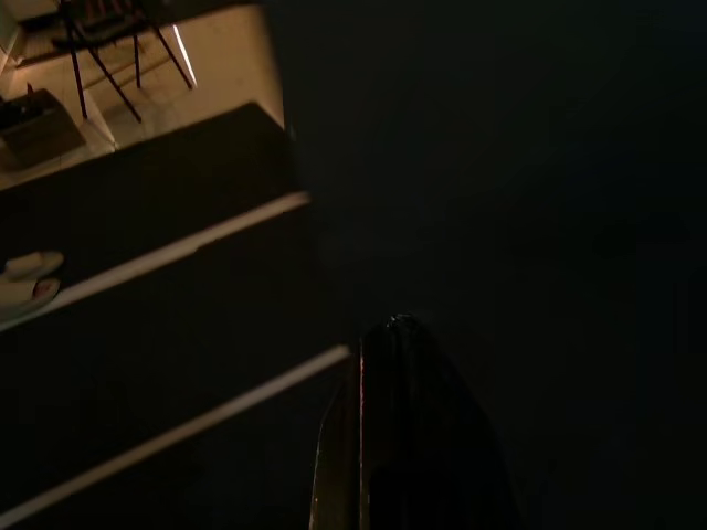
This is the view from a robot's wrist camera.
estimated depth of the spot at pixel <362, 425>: 3.0 in
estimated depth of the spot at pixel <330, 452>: 3.0 in
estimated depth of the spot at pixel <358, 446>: 2.9 in
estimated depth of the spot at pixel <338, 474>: 2.8 in
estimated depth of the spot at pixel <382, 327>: 3.9 in
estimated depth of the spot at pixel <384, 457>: 2.7 in
